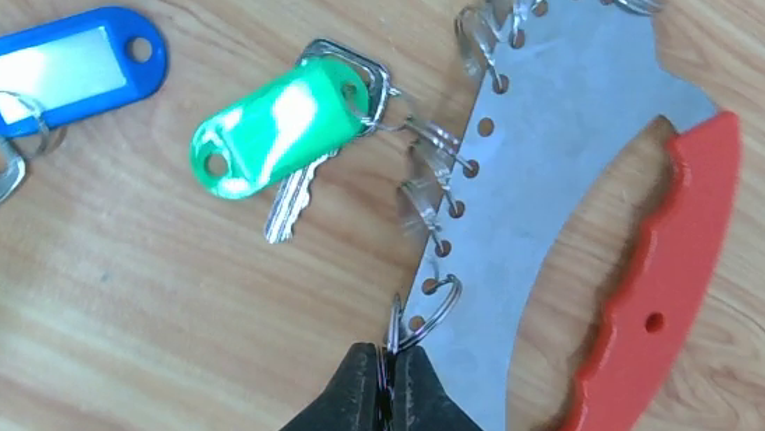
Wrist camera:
* **width of the green-tagged key in scene:** 21mm
* **the green-tagged key depth from viewpoint:** 149mm
* **the green-tagged key end-to-end length:** 48mm
* **depth to the blue tag:** 142mm
